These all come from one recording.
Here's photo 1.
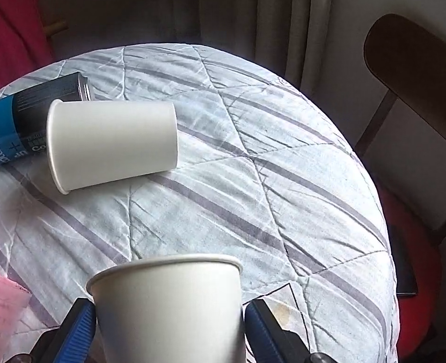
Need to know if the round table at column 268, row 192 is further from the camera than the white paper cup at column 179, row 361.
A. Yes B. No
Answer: A.
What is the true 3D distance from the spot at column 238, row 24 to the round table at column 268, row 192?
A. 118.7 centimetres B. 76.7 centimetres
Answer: B.
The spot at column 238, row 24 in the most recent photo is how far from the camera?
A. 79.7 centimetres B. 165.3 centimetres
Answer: A.
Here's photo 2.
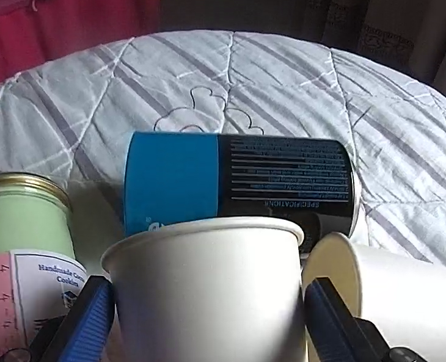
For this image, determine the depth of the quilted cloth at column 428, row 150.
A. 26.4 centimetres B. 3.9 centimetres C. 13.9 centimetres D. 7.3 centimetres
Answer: A.
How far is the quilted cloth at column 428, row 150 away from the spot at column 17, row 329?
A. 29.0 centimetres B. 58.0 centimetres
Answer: A.
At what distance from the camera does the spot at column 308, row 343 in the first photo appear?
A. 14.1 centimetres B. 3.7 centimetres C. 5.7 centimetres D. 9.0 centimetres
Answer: A.
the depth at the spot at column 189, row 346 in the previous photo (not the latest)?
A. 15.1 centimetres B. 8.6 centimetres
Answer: B.
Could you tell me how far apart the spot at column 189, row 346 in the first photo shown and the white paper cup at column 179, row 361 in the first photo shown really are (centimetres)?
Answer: 0.6 centimetres
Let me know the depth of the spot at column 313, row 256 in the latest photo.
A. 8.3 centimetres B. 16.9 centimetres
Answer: B.
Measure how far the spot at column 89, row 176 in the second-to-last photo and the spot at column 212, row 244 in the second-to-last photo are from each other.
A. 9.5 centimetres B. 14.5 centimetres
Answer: A.
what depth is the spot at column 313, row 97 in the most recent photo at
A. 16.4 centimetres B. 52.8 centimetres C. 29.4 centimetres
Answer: C.
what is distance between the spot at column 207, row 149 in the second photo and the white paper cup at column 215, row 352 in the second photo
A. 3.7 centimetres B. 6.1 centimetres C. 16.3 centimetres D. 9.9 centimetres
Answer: D.
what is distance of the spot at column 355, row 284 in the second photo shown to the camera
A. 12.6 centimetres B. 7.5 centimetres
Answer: A.
